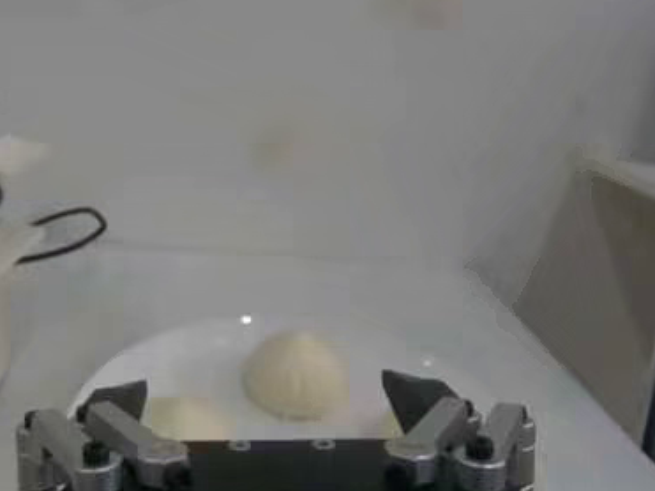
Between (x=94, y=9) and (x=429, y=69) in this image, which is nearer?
(x=94, y=9)

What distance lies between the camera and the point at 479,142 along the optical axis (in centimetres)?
74.1

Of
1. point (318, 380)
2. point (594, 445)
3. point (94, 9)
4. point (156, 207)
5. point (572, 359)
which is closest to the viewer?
point (318, 380)

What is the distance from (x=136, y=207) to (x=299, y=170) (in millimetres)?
205

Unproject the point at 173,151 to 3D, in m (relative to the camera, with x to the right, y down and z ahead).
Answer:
(-0.185, -0.113, 0.680)

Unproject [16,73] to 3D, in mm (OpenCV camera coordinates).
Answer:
(-360, -201, 630)

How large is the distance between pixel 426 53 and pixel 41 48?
44.2cm

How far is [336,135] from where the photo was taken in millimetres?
707

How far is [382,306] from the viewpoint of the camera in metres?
0.672

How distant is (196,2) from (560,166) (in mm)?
482

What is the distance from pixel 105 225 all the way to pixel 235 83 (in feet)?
0.761

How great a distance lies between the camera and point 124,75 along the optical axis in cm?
64.6

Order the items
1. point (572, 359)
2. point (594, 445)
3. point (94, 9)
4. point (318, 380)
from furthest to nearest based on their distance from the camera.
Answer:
point (572, 359) > point (94, 9) > point (594, 445) > point (318, 380)

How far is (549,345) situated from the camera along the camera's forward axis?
85.2 cm

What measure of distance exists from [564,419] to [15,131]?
2.111 ft

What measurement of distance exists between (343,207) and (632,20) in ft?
1.283

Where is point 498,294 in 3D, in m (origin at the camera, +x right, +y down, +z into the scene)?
(0.223, 0.065, 0.814)

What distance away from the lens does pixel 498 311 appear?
707 mm

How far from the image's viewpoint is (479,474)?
0.155 metres

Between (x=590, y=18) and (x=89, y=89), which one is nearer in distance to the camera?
(x=89, y=89)

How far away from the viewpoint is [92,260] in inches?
26.91

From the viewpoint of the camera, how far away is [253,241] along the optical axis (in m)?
0.732
